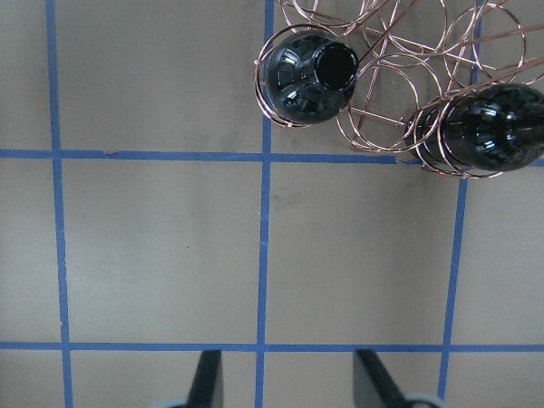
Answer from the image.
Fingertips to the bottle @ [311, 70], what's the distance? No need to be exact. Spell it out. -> One hundred sixty-five millimetres
